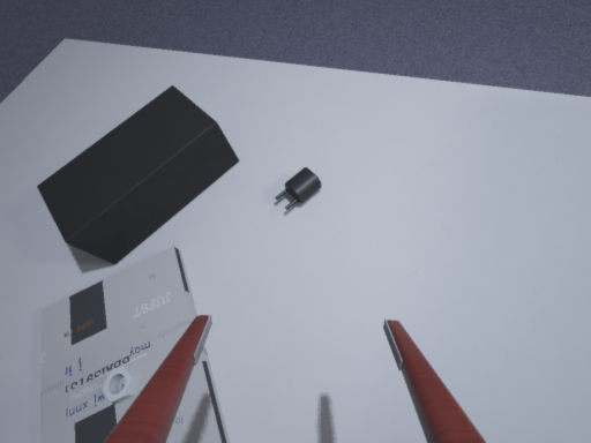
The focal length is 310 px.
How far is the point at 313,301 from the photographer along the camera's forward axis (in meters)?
0.312

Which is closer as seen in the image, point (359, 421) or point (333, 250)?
point (359, 421)

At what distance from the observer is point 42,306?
375 millimetres

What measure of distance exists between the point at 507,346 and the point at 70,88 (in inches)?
30.30

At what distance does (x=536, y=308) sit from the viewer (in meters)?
0.270

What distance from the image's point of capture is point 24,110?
1.893 feet

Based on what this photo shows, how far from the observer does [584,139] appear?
33.0cm

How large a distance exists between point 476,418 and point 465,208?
0.627 ft

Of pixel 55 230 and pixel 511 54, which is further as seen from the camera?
pixel 511 54

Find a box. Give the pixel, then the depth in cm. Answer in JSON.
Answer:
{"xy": [137, 177], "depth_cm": 33.5}

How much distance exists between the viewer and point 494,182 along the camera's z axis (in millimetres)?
329

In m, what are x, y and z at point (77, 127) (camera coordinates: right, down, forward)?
(-0.368, -0.159, 0.520)

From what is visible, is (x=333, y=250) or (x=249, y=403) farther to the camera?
(x=333, y=250)

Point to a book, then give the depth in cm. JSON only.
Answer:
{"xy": [125, 337], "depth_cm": 31.7}

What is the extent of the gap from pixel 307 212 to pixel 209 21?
2456 mm

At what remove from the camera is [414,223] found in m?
0.327

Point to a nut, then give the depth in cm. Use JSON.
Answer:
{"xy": [116, 381], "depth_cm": 29.3}

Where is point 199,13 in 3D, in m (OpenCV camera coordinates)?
(-0.727, -1.571, 2.316)

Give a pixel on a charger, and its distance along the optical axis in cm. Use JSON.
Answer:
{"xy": [301, 186], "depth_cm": 34.7}

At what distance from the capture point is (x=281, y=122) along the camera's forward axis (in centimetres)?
43.0

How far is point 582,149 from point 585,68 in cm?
162.3
